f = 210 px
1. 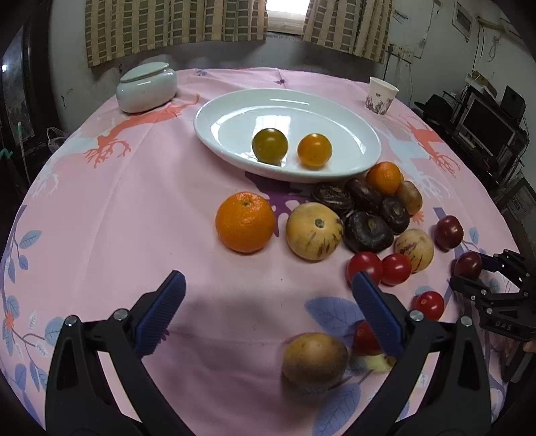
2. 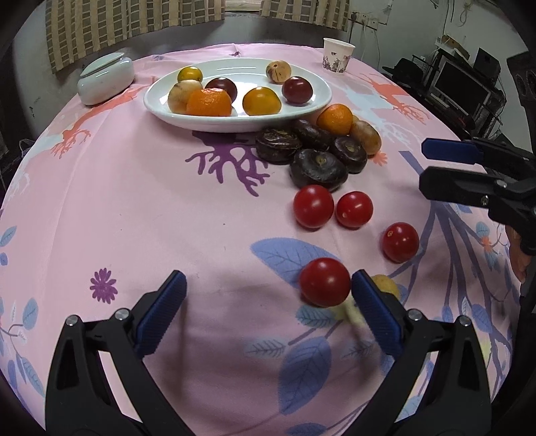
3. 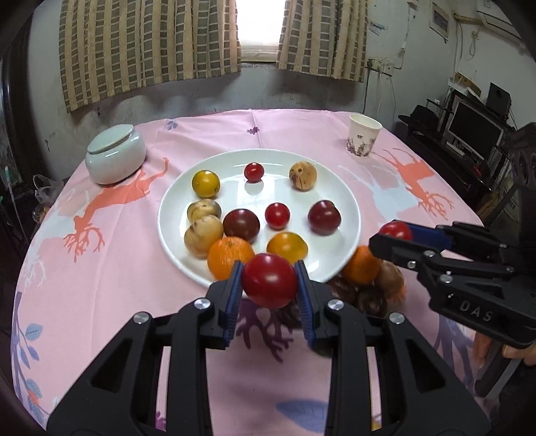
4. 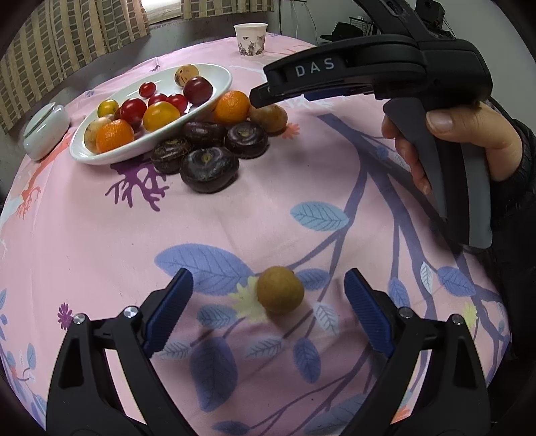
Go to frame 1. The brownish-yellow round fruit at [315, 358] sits 9.4 centimetres from the camera.
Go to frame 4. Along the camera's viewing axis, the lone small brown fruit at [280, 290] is 10.7 centimetres out.
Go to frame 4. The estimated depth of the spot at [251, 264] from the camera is 13.5 centimetres.
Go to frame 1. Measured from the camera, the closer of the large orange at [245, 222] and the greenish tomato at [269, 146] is the large orange.
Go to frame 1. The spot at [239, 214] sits 14.5 centimetres from the camera.
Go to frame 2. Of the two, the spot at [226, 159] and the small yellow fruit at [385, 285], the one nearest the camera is the small yellow fruit at [385, 285].
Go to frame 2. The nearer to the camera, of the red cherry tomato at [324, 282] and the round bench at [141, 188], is the red cherry tomato.
